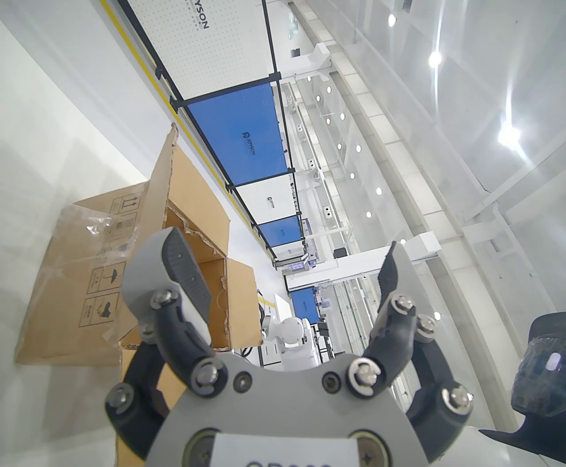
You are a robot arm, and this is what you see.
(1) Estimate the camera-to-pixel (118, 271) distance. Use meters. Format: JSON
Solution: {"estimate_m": 0.25}
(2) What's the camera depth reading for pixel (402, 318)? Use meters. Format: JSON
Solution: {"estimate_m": 0.08}
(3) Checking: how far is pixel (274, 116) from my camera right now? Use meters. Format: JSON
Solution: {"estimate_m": 2.52}
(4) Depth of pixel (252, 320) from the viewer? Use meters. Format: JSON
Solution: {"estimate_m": 0.60}
